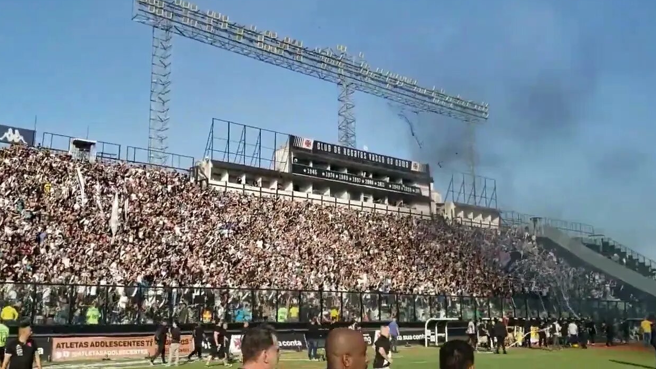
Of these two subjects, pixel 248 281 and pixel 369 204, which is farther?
pixel 369 204

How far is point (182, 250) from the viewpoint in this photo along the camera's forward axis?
33951 mm

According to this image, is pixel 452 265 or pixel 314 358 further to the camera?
pixel 452 265

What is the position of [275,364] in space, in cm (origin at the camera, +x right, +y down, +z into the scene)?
(-36, 121, 426)

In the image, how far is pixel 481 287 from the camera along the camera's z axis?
45.9 metres

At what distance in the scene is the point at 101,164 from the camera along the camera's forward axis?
3695 centimetres

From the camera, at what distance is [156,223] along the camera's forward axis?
34816 mm

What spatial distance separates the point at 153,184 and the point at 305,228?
10598 millimetres

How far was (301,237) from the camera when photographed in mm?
41224

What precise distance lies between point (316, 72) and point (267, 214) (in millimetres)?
24385

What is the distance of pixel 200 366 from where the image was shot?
22.8 m

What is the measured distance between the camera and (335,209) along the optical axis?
47.7 meters

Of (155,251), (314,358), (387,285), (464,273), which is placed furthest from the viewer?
(464,273)

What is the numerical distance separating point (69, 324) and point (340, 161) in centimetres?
4353

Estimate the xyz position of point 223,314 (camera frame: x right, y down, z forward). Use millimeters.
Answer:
(-4540, 5676, 27471)

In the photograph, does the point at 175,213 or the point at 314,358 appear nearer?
the point at 314,358

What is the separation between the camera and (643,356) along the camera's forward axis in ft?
93.2

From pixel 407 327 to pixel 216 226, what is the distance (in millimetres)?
12685

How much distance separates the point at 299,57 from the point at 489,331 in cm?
3516

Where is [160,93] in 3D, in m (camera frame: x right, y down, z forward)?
(-13.35, -7.24, 50.21)

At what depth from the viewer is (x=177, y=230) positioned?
116 feet

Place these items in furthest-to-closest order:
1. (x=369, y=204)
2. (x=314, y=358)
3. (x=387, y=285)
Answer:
1. (x=369, y=204)
2. (x=387, y=285)
3. (x=314, y=358)

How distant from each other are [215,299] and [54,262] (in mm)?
7701
